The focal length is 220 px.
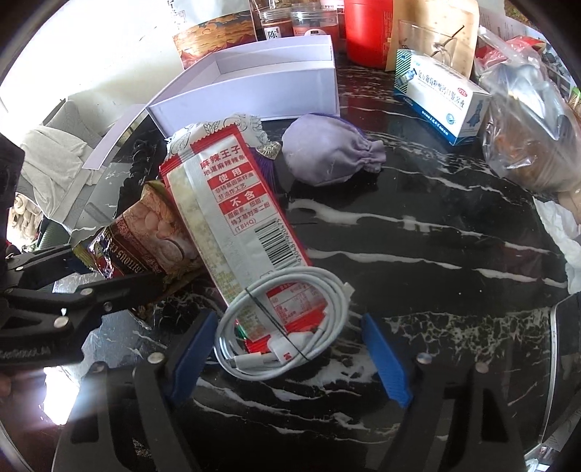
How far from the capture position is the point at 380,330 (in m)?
0.089

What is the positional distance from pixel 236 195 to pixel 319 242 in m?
0.062

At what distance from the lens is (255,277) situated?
122mm

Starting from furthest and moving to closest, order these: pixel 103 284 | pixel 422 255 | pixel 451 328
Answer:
pixel 422 255 → pixel 451 328 → pixel 103 284

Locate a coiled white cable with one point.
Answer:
[283, 326]

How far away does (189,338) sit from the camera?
85 mm

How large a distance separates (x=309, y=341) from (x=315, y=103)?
214 mm

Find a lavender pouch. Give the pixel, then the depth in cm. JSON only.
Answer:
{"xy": [326, 153], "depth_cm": 13.5}

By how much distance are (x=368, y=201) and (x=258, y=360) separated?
13.0cm

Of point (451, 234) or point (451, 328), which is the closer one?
point (451, 328)

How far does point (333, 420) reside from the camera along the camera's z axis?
0.099 m

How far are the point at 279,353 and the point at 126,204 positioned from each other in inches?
5.52

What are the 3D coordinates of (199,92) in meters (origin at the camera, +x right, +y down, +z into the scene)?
(-0.095, -0.171, 0.181)

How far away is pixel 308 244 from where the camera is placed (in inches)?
5.82

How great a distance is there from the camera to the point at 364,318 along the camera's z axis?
10.7cm

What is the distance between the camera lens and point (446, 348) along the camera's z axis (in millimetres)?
104

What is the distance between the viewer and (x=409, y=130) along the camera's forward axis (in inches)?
7.29

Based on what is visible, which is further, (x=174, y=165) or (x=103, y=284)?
(x=174, y=165)

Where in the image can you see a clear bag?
[534,138]

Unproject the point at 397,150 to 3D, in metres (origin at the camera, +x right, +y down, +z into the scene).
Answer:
(0.101, -0.093, 0.174)
